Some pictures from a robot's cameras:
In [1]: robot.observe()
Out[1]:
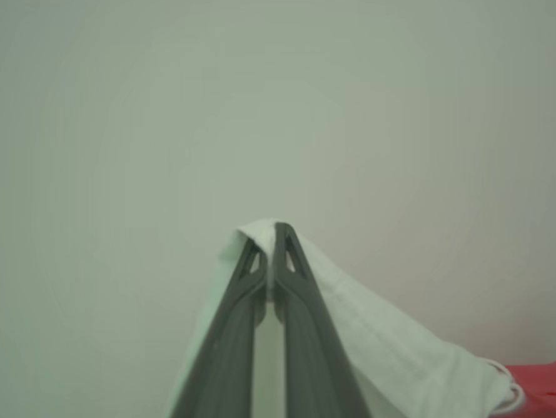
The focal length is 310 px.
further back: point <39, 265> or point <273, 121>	Point <273, 121>.
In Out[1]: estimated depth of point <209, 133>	31.9 centimetres.
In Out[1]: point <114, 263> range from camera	24.5 centimetres.
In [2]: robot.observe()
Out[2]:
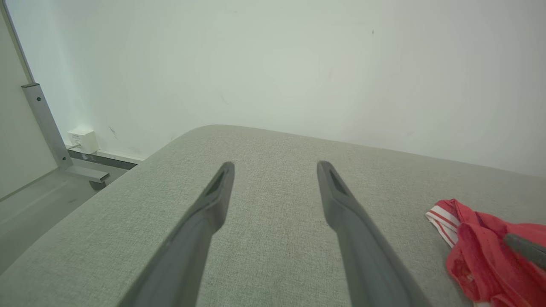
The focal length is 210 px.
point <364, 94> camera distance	57.9 centimetres.
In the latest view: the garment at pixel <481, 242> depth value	19.1 centimetres.
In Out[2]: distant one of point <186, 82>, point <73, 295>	Point <186, 82>.
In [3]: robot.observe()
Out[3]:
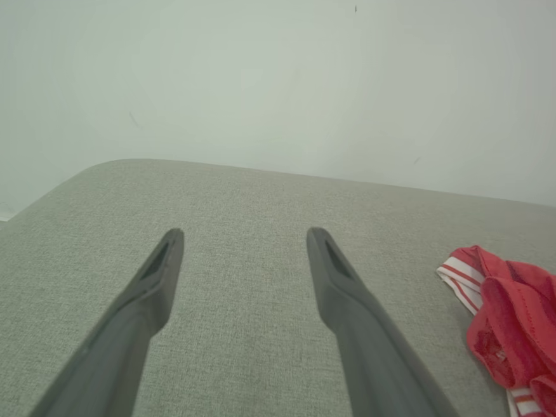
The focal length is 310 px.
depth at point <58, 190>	38.5 centimetres.
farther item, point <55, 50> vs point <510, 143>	Point <510, 143>.
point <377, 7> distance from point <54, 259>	60.8 centimetres.
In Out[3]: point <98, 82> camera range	58.3 centimetres.
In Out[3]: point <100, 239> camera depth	28.2 centimetres.
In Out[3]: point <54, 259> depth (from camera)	25.4 centimetres.
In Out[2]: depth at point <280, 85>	60.7 centimetres.
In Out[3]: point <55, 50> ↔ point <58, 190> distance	35.4 centimetres.
